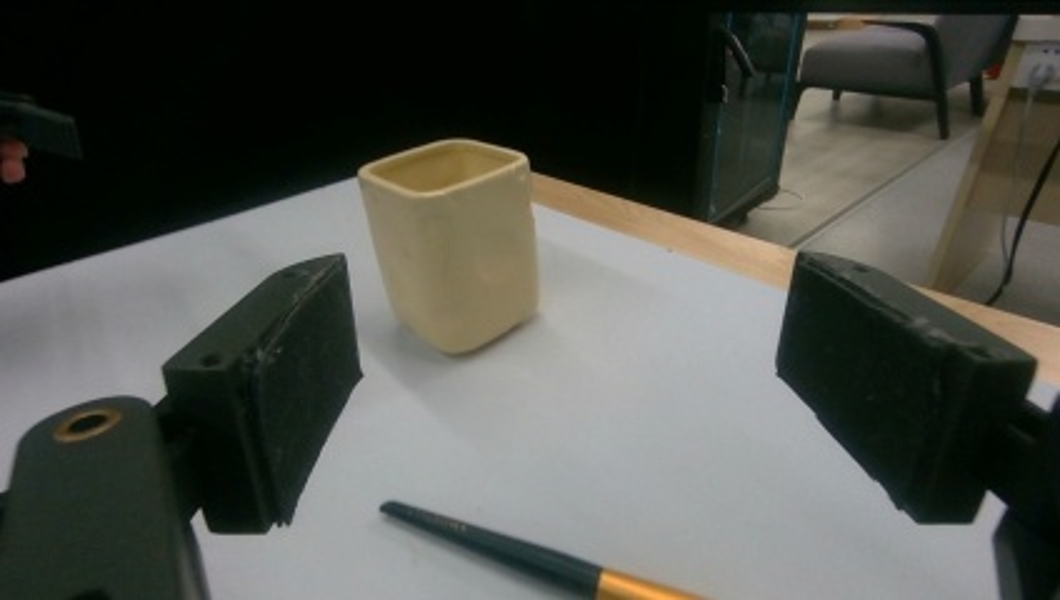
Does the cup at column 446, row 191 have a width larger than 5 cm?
yep
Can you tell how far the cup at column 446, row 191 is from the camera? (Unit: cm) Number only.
28.2
